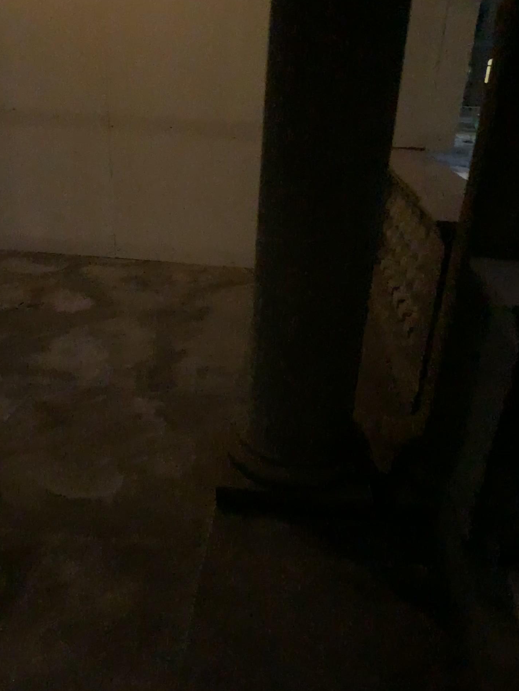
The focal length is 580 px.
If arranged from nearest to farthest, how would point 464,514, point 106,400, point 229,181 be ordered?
point 464,514 → point 106,400 → point 229,181

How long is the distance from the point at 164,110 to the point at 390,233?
196cm

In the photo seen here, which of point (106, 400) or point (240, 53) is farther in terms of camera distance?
point (240, 53)

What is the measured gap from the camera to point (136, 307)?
392 cm

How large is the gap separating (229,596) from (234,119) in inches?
139

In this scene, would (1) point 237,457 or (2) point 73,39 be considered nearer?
(1) point 237,457

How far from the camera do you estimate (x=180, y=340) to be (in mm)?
3474

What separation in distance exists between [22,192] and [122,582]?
3827 mm

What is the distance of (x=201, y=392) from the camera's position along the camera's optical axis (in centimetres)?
291

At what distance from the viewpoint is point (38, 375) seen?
9.82ft

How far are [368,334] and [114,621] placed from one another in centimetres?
210

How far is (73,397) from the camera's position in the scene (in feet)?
9.22

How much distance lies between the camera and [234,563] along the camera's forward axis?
1903mm

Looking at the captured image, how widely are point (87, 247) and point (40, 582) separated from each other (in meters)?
3.54

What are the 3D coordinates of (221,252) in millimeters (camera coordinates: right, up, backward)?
(-316, 767, -4771)

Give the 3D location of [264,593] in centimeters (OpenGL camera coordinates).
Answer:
(2, -77, -180)

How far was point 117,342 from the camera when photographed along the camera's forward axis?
341cm

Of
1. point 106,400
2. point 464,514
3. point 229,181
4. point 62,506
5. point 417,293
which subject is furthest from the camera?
point 229,181

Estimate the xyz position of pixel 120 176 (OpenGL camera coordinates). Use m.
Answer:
(-1.11, 1.35, -4.59)

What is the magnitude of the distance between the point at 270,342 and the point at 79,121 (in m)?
3.32

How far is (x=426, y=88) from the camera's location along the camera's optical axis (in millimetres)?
4083

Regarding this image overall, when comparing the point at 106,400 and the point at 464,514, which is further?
the point at 106,400

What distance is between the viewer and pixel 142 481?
2.26 m
